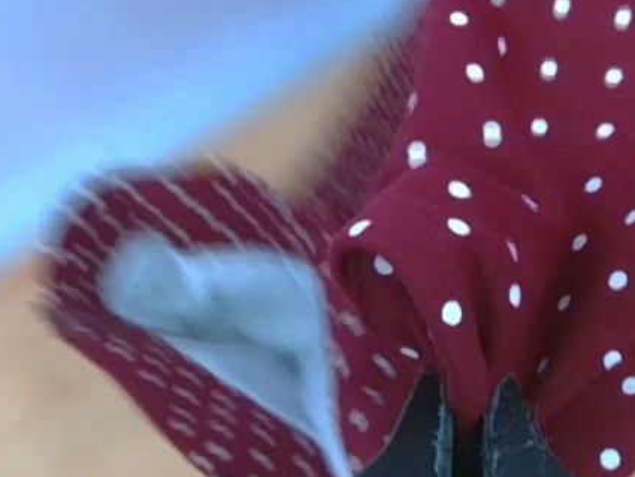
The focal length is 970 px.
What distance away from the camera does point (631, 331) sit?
0.145 metres

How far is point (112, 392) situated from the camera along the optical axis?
21.38 inches

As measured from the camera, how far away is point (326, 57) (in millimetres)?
600

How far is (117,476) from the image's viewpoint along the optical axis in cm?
52.4

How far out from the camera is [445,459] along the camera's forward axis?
0.108 meters

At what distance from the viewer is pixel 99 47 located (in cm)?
55.1

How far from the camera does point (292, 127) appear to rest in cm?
58.5

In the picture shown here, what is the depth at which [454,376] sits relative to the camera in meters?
0.130
